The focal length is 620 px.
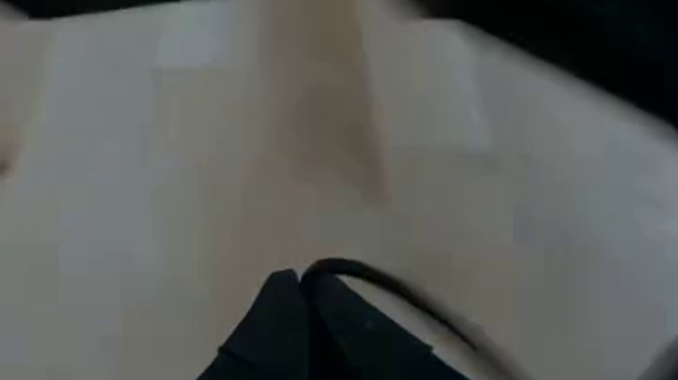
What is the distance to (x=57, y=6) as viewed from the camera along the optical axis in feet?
0.20

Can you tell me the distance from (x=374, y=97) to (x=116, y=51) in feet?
0.34

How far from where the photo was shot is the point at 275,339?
3.04 inches

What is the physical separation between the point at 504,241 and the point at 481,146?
0.04m

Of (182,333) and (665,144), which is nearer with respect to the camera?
(182,333)

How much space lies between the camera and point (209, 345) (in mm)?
176

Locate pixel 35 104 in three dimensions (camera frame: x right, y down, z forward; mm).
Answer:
(-113, -32, 216)

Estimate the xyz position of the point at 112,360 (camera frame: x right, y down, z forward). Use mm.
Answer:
(-65, 49, 168)

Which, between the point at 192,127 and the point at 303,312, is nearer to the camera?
the point at 303,312

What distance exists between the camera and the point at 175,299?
0.18m

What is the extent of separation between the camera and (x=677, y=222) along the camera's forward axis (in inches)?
8.97

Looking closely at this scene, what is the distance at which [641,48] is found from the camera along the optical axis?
9.1 centimetres

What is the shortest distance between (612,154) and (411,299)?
10.2cm

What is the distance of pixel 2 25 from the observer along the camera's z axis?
0.24 m

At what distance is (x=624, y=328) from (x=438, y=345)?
0.06 meters

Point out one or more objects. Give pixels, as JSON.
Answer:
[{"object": "cord", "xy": [415, 305]}, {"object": "single strand", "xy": [324, 267]}]

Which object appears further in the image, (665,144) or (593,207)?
(665,144)

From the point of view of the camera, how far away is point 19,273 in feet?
0.58
